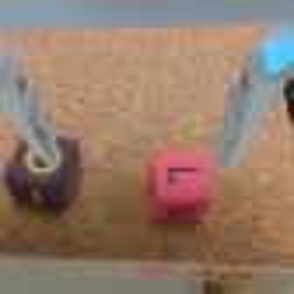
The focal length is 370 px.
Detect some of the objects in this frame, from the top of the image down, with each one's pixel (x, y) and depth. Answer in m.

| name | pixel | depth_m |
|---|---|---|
| purple letter cube | [26, 176] | 0.212 |
| pink letter cube | [180, 180] | 0.225 |

